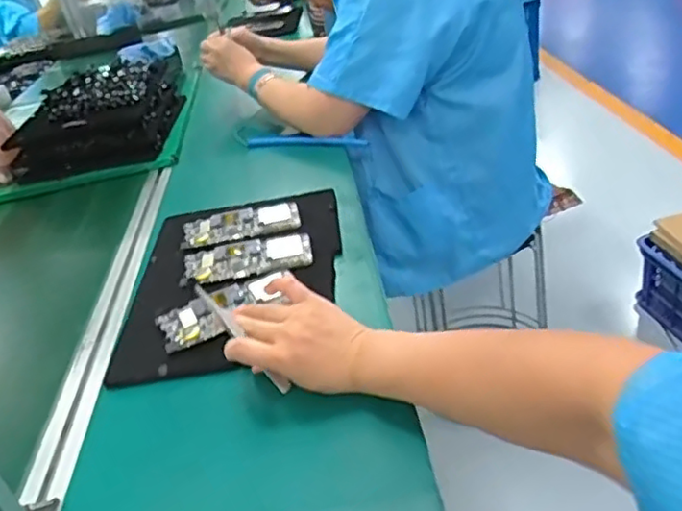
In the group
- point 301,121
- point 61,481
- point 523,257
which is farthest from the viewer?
point 523,257

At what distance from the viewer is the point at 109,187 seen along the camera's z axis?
1.078m

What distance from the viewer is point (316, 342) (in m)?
0.528

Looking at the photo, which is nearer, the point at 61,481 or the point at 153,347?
the point at 61,481

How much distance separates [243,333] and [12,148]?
2.345 ft

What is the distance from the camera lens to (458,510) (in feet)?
3.745

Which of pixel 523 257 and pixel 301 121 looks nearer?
pixel 301 121

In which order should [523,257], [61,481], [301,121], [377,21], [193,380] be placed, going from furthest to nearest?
1. [523,257]
2. [301,121]
3. [377,21]
4. [193,380]
5. [61,481]

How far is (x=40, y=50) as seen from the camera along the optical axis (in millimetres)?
1791

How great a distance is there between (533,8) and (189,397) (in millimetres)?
2292

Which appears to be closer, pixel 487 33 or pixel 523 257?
pixel 487 33

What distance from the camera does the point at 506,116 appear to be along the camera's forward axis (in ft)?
3.270

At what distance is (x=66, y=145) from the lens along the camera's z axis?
3.326 feet

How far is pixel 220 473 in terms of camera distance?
0.517 m

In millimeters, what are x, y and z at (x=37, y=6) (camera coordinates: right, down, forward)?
(-1021, -840, 2116)

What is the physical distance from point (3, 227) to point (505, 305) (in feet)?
3.605

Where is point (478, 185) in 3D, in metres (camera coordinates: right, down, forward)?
(0.232, -0.117, 1.059)

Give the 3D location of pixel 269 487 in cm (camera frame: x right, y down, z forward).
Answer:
(-5.6, 18.2, 49.3)

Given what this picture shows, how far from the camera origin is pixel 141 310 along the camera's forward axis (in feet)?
2.272

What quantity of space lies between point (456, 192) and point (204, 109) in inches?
20.00

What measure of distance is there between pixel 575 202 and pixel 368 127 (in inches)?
17.23

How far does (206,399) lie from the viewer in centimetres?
57.7

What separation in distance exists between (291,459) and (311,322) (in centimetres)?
11.3
